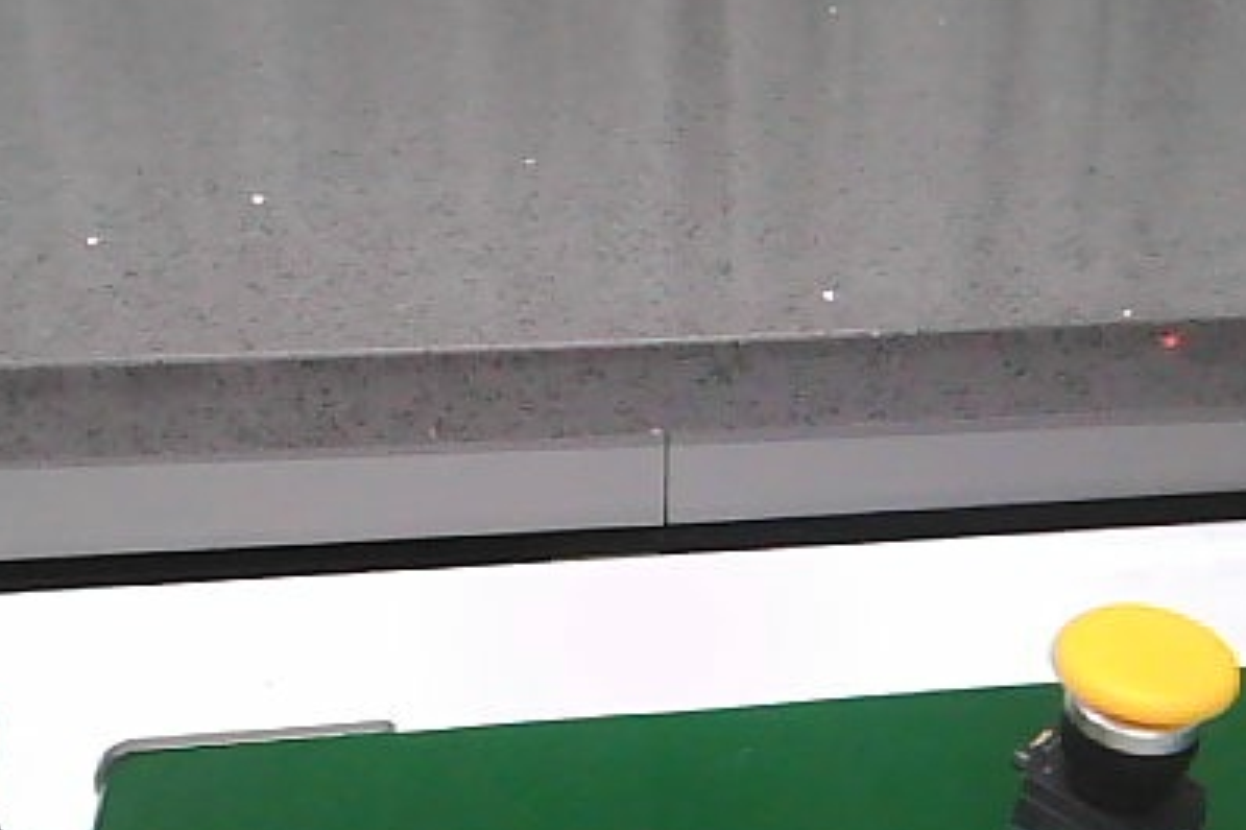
1. Depth reading at the yellow button at (1137,662)? (in inches)
about 12.9 inches
2. In this image, is the yellow button at (1137,662) narrower than 1 inch? Reply YES or NO.
NO
